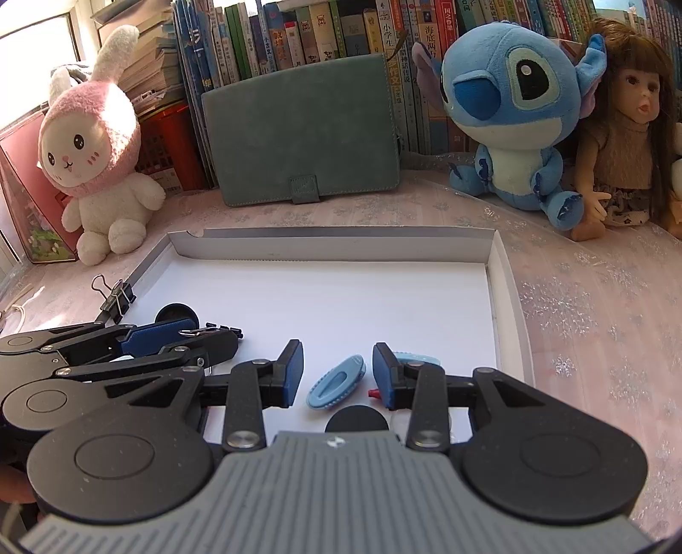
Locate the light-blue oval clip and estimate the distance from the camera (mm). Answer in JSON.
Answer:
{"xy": [337, 382], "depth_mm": 167}

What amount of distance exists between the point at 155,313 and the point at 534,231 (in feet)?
1.149

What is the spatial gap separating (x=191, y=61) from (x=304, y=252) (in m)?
0.311

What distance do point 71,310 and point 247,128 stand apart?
29.5cm

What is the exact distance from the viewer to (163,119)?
346mm

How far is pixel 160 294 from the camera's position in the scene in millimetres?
260

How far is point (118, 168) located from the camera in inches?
12.09

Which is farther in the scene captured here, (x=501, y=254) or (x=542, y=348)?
(x=501, y=254)

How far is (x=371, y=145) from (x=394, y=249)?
13.4cm

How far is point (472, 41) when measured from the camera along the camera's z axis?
0.659 feet

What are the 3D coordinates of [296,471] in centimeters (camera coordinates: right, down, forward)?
(-0.7, 3.5, 4.7)

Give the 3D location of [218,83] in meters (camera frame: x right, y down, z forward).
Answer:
(-0.154, -0.244, 0.339)

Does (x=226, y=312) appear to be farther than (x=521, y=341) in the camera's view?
Yes

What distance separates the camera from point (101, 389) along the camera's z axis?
9.0cm

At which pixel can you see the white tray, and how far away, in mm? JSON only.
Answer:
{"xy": [507, 307], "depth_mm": 171}

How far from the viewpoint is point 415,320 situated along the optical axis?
202 millimetres

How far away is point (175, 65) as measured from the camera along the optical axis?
320mm

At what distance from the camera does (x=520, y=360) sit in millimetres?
139

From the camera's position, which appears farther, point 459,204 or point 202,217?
point 202,217
